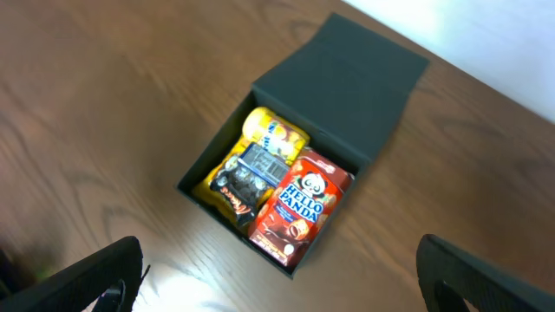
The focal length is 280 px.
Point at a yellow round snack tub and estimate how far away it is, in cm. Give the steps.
Location: (269, 131)
Endpoints: (265, 149), (284, 119)
Span in the image = √((284 - 265)² + (149 - 119)²) = 36 px
Actual span ≈ 5.2 cm
Distance = focal length · actual span / span in the image = 280 · 5.2 / 36 = 40.4 cm
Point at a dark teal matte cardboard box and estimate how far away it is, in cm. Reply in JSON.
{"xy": [340, 86], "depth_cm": 45.4}
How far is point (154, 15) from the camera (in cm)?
56.5
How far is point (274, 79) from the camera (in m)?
0.43
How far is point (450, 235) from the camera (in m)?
0.41
